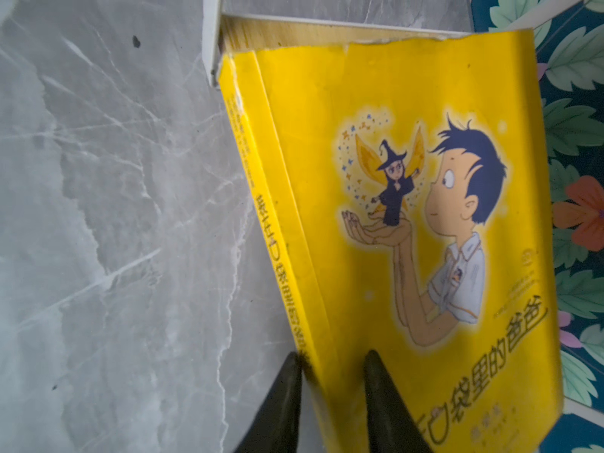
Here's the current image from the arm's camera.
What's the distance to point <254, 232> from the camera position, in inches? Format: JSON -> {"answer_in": 5.6}
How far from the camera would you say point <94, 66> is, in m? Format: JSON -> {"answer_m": 0.116}
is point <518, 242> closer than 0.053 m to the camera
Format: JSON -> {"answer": false}
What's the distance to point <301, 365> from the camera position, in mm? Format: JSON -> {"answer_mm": 92}
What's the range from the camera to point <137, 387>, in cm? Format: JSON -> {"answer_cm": 12.4}
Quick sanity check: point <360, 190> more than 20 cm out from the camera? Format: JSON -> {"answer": false}
